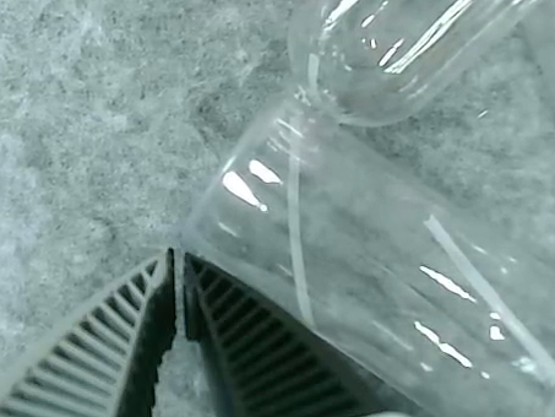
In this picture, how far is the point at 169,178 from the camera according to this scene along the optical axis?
15.1cm

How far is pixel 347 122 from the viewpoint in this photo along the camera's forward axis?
0.151 m

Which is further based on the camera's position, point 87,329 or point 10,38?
point 10,38

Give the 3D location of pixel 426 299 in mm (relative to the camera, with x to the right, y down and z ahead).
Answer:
(37, 23, 142)

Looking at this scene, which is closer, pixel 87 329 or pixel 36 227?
pixel 87 329

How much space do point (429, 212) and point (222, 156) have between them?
0.056 meters

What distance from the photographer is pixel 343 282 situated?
0.470 feet

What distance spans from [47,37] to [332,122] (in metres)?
0.086

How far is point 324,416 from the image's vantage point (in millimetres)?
85

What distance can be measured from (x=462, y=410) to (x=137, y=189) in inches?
3.96

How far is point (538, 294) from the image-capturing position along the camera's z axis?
0.467 ft

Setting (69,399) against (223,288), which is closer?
(69,399)

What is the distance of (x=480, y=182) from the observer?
0.150 metres

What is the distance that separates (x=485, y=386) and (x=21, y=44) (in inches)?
6.11

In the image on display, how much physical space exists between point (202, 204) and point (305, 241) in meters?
0.030

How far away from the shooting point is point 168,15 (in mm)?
157

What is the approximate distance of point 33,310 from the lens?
0.482ft

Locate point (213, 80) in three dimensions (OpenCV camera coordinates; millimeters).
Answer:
(-18, -36, 154)

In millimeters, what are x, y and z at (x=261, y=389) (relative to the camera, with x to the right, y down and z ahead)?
(-3, 29, 90)

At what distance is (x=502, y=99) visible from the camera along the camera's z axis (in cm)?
15.3

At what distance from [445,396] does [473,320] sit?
20mm
